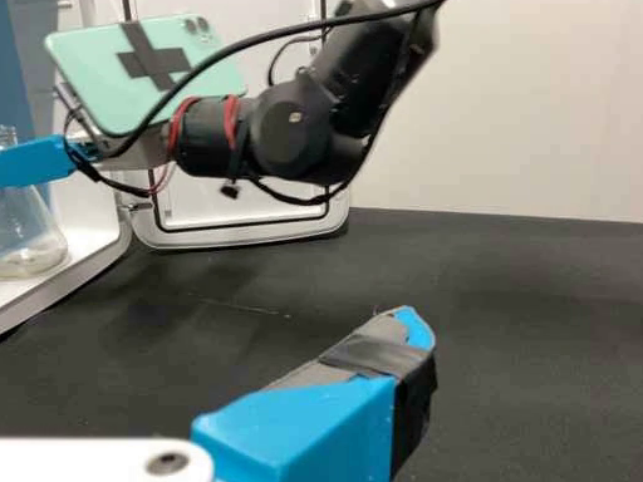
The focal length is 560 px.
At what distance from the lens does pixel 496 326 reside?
0.504 m

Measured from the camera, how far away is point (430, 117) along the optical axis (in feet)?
2.657

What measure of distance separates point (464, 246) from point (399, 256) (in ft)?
0.295

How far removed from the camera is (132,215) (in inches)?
26.40

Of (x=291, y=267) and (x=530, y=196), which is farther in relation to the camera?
(x=530, y=196)

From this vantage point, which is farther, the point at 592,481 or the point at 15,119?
the point at 15,119

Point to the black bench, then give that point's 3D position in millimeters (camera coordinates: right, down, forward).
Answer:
(529, 329), at (186, 80, 501)

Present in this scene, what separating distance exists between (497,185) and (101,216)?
540mm

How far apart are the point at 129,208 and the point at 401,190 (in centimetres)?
39.3

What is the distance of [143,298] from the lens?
1.892 ft

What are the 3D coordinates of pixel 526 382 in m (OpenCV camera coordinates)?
(0.156, 0.107, 0.423)

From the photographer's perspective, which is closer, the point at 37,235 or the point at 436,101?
the point at 37,235

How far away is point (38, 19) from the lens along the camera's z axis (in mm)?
603

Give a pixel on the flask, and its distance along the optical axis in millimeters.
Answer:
[11, 220], 551 millimeters

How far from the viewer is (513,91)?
2.552 feet

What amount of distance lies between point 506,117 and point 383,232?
23.7cm

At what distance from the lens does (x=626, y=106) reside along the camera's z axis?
29.89 inches

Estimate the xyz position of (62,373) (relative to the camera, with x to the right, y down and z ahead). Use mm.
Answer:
(-204, 105, 444)

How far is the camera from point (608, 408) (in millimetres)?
392
